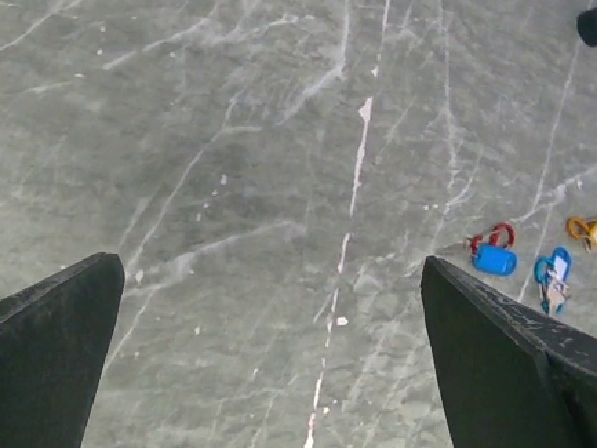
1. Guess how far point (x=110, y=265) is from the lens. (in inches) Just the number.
5.6
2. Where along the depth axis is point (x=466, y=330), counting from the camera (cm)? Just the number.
11.0
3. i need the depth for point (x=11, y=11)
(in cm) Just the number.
30.6
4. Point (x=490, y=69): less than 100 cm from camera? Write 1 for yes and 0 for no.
1
